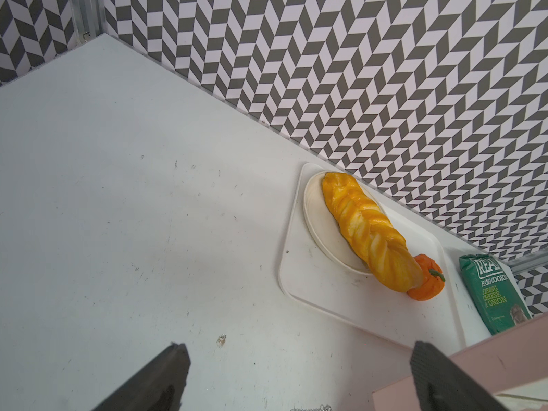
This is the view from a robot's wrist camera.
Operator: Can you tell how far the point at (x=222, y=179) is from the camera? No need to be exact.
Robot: 37 cm
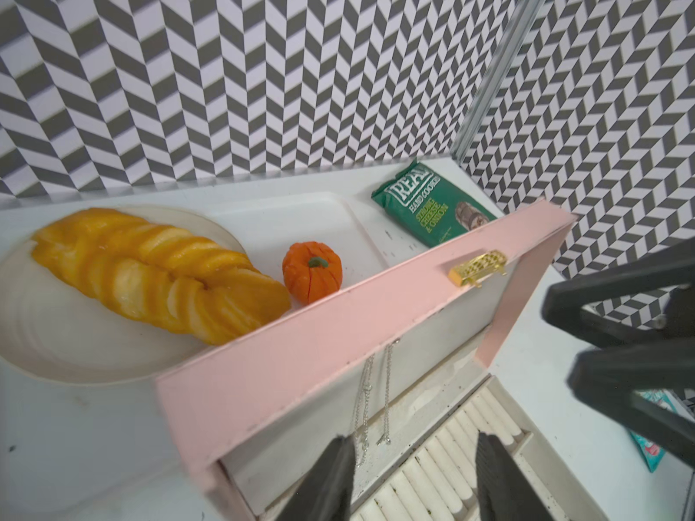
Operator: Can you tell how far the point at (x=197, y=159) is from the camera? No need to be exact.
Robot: 46 cm
